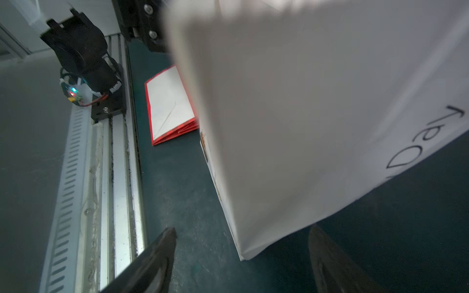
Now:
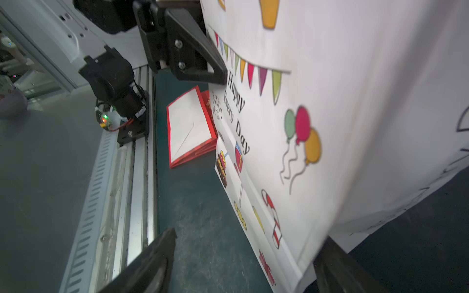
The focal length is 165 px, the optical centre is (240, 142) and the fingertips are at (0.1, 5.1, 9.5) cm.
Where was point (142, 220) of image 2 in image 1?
[126, 194]
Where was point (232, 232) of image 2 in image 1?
[214, 202]
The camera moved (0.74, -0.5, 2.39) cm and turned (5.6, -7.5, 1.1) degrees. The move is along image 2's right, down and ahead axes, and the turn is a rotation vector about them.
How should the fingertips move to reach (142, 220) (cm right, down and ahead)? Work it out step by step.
Match in image 1: (126, 194)
Lens distortion: small, but non-square pixels can throw off triangulation
Estimated depth ≈ 27.0 cm
Right of the camera ≈ -16.2 cm
Down from the camera ≈ 12.0 cm
From the fingertips = (right, down, depth) − fingertips = (-16.2, 12.0, 27.0) − (0.1, 5.1, 9.5) = (-16.3, 6.9, 17.5) cm
Between the fingers? no
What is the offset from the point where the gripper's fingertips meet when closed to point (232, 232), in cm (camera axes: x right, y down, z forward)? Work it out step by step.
Match in image 1: (214, 202)
Lens distortion: small, but non-square pixels can throw off triangulation
Estimated depth ≈ 24.5 cm
Right of the camera ≈ -1.2 cm
Down from the camera ≈ 12.5 cm
From the fingertips = (right, down, depth) − fingertips = (-1.2, 12.5, 24.5) − (0.1, 5.1, 9.5) = (-1.3, 7.4, 15.0) cm
Between the fingers? no
